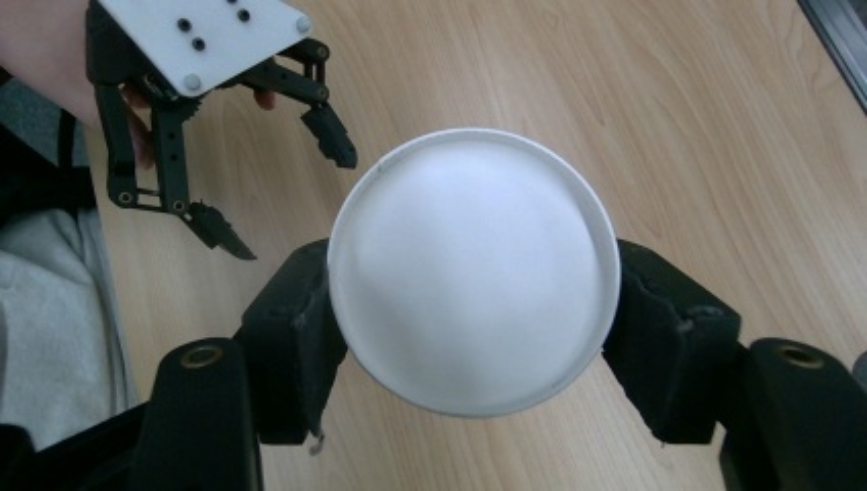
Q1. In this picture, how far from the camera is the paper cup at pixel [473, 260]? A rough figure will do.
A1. Approximately 8 centimeters.

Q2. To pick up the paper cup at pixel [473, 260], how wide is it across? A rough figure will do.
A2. Approximately 5 centimeters.

